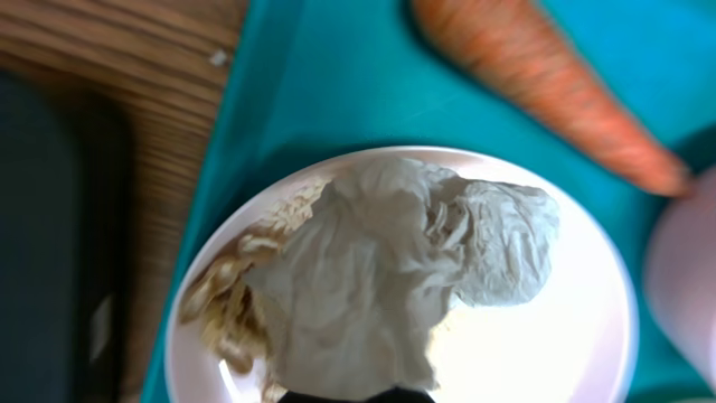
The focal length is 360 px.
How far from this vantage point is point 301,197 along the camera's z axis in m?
0.136

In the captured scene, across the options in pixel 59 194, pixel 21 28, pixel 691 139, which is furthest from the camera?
pixel 691 139

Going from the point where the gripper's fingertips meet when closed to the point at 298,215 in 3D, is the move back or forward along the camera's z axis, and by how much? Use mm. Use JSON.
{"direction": "forward", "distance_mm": 42}

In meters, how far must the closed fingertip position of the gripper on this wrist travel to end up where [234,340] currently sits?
0.070

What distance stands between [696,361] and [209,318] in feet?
0.593

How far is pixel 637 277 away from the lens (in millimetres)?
163

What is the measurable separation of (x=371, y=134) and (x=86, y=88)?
0.351 feet

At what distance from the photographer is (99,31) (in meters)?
0.128

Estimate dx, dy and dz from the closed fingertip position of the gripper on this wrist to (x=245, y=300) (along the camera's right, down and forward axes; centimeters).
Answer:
(-4.2, 0.3, 4.2)

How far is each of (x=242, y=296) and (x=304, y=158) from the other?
0.188 feet

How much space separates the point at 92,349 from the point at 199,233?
0.193ft

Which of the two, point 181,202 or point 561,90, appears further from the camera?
point 181,202

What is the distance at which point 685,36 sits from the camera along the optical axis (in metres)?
0.135

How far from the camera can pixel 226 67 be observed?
13.3 centimetres

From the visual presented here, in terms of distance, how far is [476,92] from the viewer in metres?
0.137

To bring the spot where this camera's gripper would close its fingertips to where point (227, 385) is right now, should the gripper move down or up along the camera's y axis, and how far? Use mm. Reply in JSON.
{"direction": "down", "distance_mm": 47}

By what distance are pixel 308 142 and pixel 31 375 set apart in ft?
0.401

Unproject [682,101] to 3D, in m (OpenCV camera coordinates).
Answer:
(0.128, -0.040, 0.142)

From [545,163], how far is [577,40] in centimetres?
4.7

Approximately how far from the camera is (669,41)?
13.5 centimetres

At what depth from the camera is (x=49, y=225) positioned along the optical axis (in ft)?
0.353

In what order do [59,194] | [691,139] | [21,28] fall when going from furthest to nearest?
[691,139], [21,28], [59,194]

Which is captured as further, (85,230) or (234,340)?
(234,340)

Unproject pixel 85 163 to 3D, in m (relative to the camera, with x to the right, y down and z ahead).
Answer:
(-0.083, -0.012, 0.108)

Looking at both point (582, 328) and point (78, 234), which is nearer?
point (78, 234)

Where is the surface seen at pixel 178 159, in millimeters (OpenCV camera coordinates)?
(-71, -17, 141)

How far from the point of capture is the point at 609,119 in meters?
0.121
